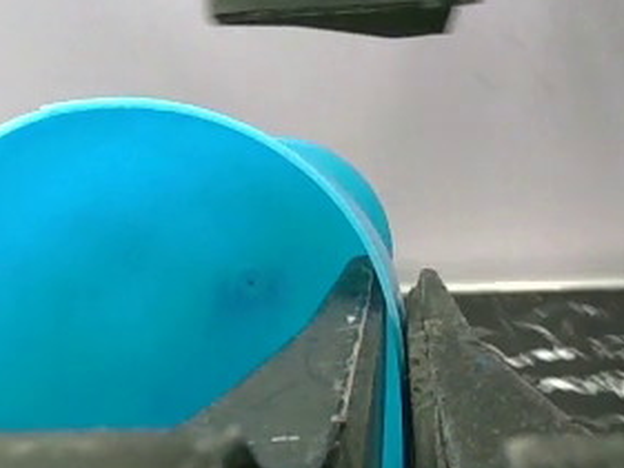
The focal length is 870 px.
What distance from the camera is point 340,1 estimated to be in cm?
28.2

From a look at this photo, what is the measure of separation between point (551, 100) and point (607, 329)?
198 millimetres

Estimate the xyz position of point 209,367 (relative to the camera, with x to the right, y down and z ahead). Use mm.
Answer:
(-19, 26, 173)

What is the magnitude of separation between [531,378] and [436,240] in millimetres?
186

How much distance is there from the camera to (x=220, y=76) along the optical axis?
78.0 cm

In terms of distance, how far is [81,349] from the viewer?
0.16m

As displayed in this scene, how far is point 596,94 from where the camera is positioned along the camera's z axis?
69.3 centimetres

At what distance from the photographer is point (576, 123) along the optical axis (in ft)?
2.34

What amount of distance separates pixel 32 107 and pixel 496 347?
1.647ft

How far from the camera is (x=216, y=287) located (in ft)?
0.55

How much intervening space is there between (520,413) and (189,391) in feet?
0.32

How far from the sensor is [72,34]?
800 millimetres

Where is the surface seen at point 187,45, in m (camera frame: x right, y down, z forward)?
(-0.107, -0.166, 0.769)

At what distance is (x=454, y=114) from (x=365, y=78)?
0.08 m

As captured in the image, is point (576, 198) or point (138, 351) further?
point (576, 198)

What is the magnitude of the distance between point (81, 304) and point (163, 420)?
0.095ft

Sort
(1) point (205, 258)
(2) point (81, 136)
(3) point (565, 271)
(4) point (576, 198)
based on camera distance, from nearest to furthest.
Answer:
(2) point (81, 136) → (1) point (205, 258) → (4) point (576, 198) → (3) point (565, 271)

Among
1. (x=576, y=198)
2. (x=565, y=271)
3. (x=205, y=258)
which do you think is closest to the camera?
(x=205, y=258)

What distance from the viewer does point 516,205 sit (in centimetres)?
78.3

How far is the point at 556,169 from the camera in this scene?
74.8cm

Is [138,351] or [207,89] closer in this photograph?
[138,351]

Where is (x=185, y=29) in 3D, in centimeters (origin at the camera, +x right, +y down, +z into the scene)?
(-10.8, -17.7, 75.8)

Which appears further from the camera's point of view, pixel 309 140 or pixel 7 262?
pixel 309 140
